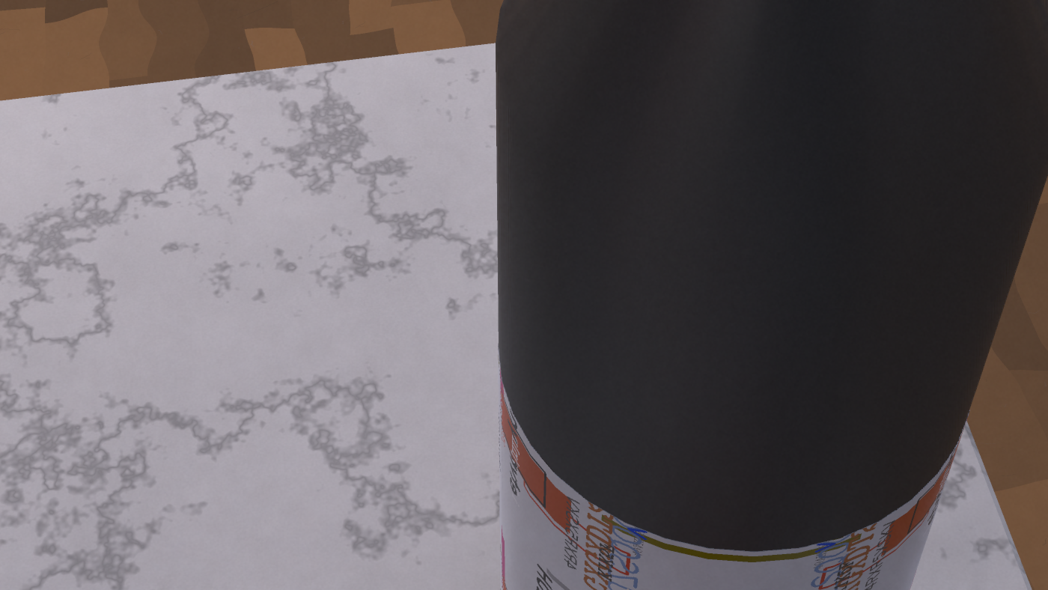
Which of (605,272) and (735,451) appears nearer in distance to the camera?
(605,272)

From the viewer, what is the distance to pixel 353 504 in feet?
1.665

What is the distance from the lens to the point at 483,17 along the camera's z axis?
1564 millimetres

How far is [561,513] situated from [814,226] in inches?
3.93

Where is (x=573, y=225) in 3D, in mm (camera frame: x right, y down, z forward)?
(7, -10, 275)

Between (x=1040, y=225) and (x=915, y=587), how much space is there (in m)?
0.985

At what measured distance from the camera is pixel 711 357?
27.9 centimetres

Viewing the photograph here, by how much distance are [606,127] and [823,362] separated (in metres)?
0.050

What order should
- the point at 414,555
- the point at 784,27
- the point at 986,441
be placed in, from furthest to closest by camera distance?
the point at 986,441 > the point at 414,555 > the point at 784,27

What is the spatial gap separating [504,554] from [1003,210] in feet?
0.511

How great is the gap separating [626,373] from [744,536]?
4.4cm

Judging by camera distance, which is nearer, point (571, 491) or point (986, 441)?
point (571, 491)

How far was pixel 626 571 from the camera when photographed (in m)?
0.336

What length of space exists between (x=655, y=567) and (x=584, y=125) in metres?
0.099

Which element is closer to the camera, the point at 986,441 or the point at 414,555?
the point at 414,555

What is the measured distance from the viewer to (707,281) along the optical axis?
0.266m

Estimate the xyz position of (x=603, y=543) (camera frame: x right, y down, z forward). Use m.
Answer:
(0.014, 0.044, 0.333)

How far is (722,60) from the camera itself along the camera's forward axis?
0.250 metres

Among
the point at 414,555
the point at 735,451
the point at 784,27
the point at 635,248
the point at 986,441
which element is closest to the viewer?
the point at 784,27

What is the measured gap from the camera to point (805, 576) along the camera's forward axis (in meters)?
0.329

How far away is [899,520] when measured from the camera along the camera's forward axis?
33.0cm

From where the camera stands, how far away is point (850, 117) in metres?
0.251

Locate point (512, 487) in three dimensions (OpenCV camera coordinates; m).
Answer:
(-0.002, 0.037, 0.357)
